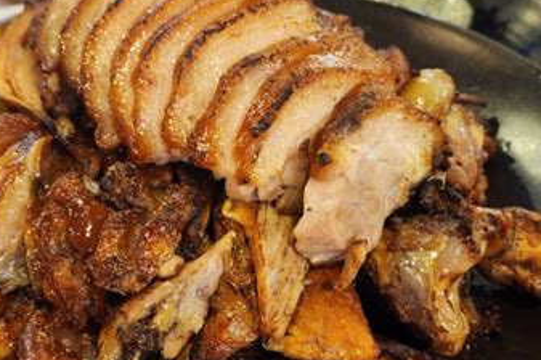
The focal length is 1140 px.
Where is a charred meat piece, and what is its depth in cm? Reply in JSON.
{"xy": [363, 174], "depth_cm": 43.0}
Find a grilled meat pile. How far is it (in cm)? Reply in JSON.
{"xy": [206, 232], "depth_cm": 45.4}
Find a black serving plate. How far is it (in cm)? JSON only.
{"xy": [522, 28], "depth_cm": 66.4}
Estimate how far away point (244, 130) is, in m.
0.438
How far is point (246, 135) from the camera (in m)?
0.436
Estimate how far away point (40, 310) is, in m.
0.442
